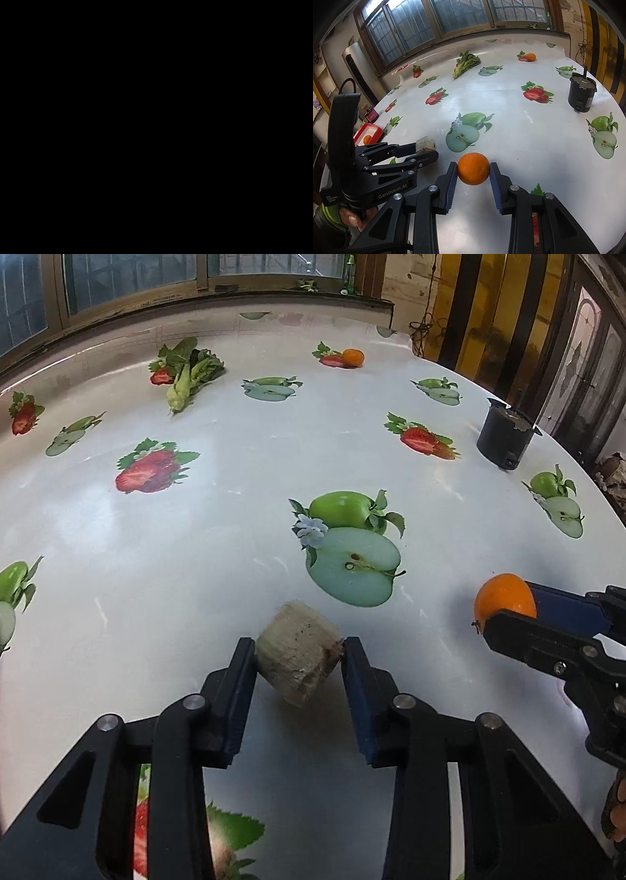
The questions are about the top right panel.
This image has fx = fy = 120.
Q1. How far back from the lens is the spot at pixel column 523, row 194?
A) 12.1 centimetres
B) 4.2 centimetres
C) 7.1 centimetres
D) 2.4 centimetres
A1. C

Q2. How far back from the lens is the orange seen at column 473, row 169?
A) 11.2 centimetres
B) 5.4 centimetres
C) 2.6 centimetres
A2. A

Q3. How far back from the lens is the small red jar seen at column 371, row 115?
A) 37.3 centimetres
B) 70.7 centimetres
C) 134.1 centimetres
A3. A

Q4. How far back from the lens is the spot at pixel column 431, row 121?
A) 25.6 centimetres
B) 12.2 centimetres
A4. A

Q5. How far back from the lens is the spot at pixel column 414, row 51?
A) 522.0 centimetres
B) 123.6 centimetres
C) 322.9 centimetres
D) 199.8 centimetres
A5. B

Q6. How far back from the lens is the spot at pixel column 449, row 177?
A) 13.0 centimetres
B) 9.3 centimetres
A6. B

